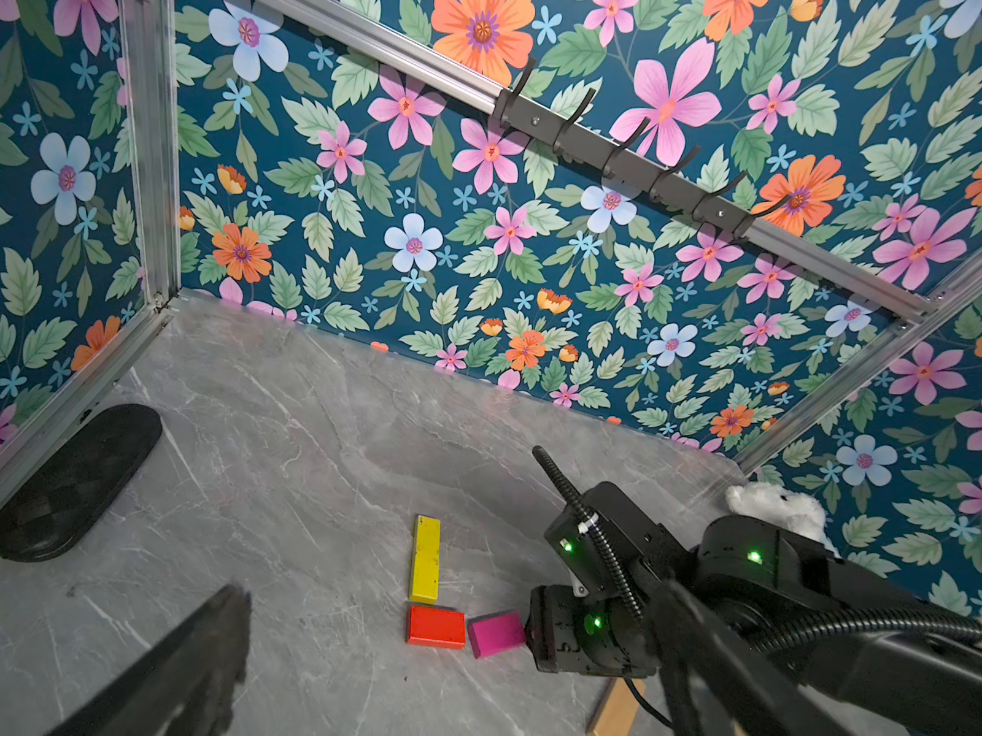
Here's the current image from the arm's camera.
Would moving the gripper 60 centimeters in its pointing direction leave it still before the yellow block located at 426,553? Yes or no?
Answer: No.
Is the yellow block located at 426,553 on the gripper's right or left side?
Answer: Left.
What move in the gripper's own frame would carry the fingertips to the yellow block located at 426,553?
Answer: 3.6 centimeters to the left, 29.8 centimeters down, 26.8 centimeters forward.
